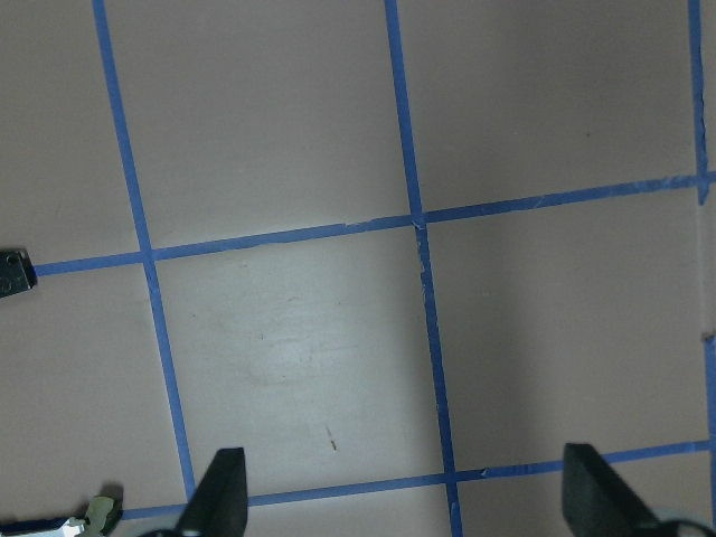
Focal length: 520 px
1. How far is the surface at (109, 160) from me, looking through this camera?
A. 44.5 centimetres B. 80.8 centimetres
A.
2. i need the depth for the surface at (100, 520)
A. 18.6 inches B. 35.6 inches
A.
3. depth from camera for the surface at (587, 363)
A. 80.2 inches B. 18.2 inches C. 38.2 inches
B.
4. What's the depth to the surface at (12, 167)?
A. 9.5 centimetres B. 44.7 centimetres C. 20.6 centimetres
B.
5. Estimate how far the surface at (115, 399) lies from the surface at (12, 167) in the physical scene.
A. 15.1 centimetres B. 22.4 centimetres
B.
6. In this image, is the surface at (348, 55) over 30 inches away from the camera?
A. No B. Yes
A.
